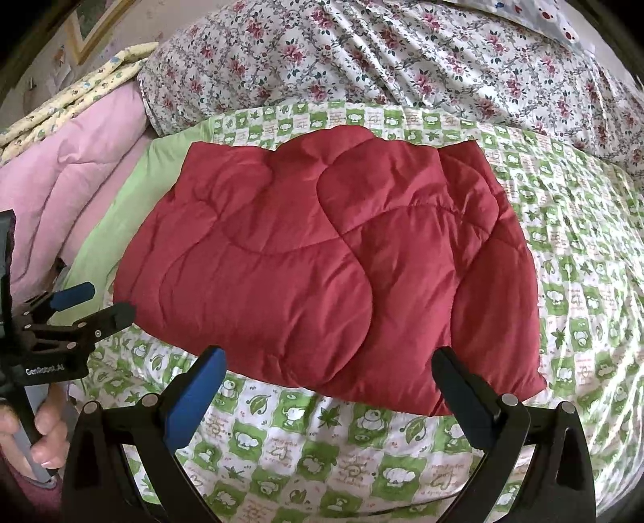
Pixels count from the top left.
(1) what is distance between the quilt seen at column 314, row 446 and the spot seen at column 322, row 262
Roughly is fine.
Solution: Around 177 millimetres, point to point.
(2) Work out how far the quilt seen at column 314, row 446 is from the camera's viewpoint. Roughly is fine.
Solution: Around 198 millimetres.
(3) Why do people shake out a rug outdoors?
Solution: To get rid of dust
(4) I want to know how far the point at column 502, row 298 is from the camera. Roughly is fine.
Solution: About 151 millimetres from the camera.
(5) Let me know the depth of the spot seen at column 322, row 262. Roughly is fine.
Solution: Looks like 185 millimetres.
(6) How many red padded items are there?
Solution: One
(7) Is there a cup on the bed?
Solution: No, there's no cup
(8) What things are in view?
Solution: Folded red quilted item, patterned bedding, pink bedding, black gripper parts, part of a hand
